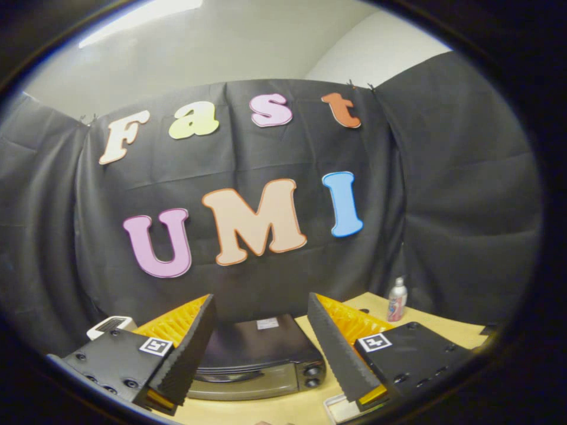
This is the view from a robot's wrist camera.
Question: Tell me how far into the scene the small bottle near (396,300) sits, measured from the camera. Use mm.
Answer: Approximately 510 mm

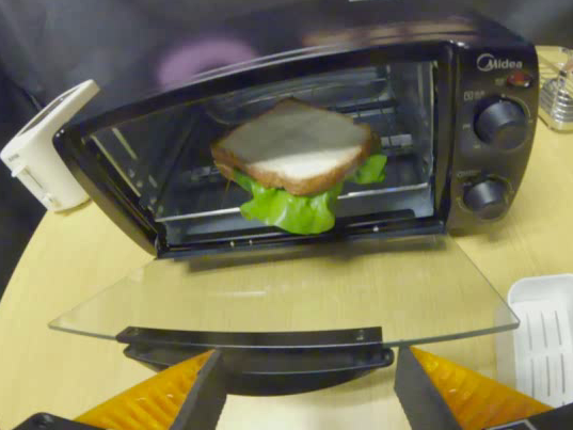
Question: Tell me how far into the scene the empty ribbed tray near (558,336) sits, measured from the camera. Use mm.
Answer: Approximately 183 mm

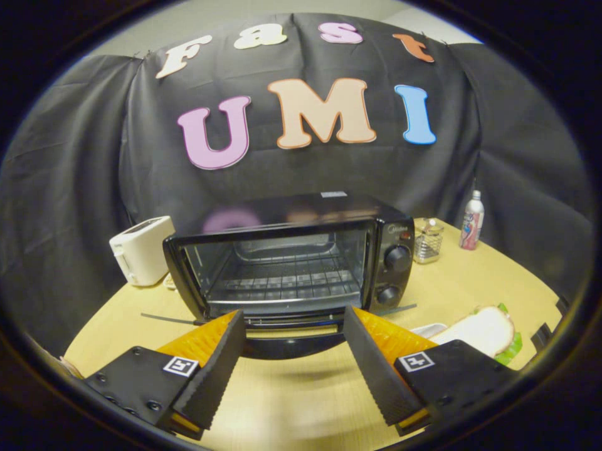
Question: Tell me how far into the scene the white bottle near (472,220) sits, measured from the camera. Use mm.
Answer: Approximately 453 mm

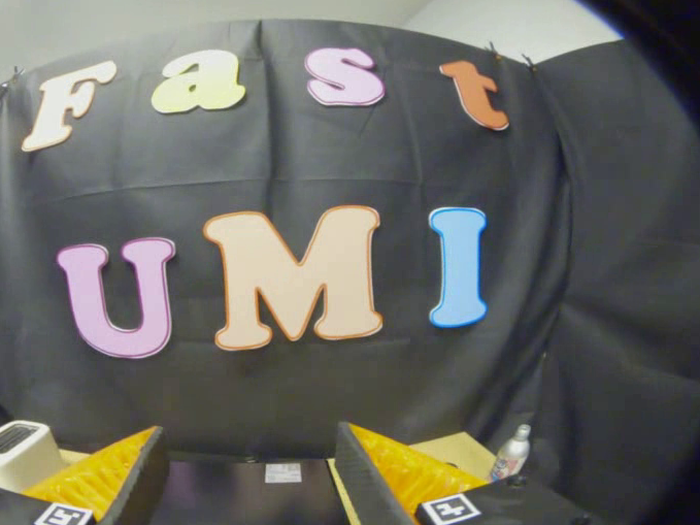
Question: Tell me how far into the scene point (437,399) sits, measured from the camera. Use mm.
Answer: Approximately 776 mm

